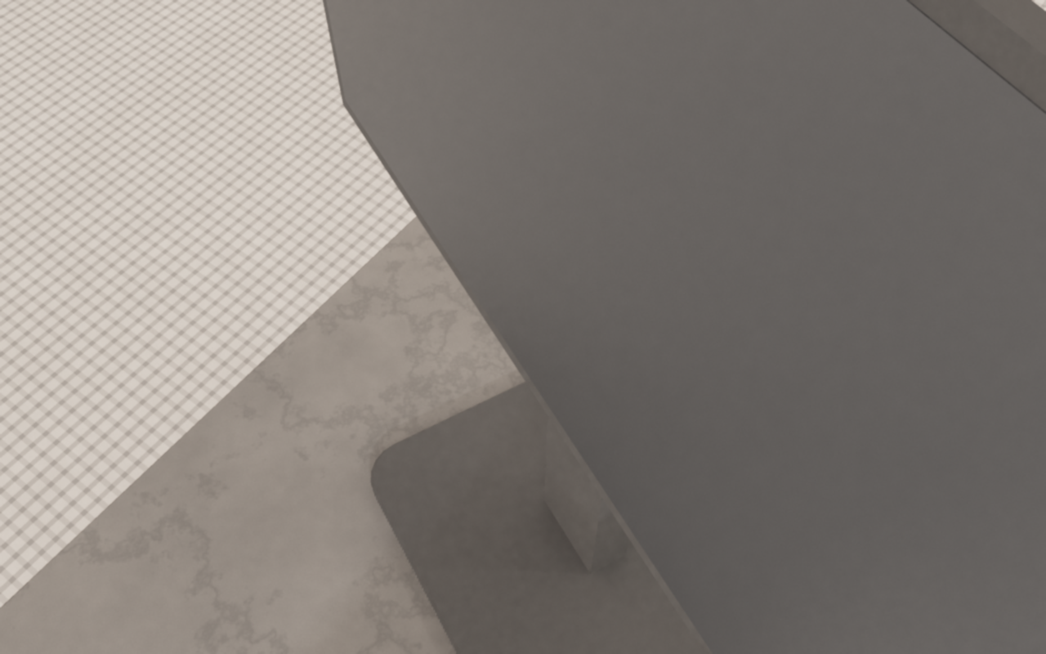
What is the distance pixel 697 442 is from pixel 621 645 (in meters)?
0.268

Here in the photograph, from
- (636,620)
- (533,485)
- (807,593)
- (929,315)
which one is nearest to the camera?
(929,315)

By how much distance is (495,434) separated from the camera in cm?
65.2

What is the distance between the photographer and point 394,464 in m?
0.639

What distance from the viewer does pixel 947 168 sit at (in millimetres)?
187

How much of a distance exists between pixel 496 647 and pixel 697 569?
21.2cm

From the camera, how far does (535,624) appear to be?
1.905 feet

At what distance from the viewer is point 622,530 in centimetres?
56.8

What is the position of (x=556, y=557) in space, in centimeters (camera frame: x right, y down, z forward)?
(2.0, 13.8, 60.4)

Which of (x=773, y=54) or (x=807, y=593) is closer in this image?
(x=773, y=54)

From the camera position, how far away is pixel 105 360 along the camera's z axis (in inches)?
56.94

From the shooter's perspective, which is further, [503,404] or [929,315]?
[503,404]

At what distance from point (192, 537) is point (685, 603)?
1.099 ft

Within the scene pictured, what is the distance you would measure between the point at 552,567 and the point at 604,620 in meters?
0.044

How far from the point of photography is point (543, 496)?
2.056ft

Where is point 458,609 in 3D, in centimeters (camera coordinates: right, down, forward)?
(-3.8, 16.5, 58.6)

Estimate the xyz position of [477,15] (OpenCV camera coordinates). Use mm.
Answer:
(-17, -113, 366)

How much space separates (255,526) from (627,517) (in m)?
0.278

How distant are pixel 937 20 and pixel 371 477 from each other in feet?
1.681

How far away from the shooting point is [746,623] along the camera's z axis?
0.375m

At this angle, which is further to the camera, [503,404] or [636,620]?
[503,404]

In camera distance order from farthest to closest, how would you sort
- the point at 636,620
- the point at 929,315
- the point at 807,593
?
the point at 636,620
the point at 807,593
the point at 929,315

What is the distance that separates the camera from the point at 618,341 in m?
0.374
